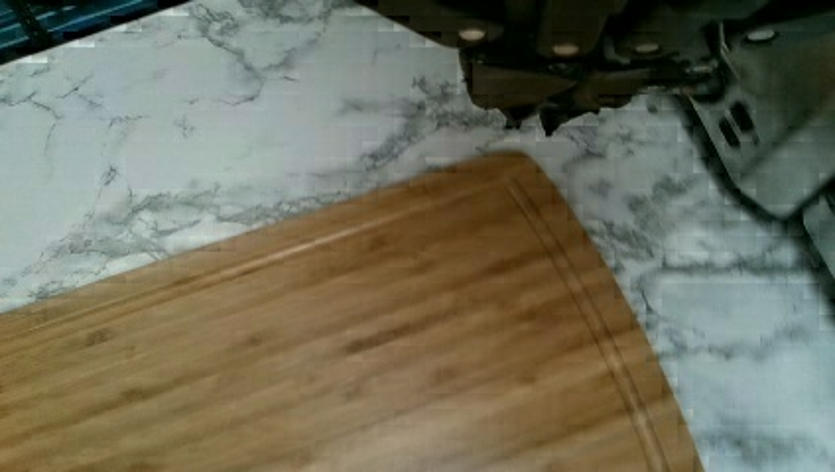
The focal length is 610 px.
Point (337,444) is 1.7 centimeters above the counter.
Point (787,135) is 8.2 centimeters above the counter.
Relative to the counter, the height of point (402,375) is 1.8 centimeters.
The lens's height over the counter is 34.3 centimeters.
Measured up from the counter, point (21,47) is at 0.0 centimeters.
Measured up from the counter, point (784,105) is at 9.0 centimeters.
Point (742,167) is 4.3 centimeters above the counter.
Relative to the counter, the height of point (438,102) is 0.0 centimeters.
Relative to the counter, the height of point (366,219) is 1.8 centimeters.
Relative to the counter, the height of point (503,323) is 1.8 centimeters.
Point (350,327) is 1.8 centimeters above the counter.
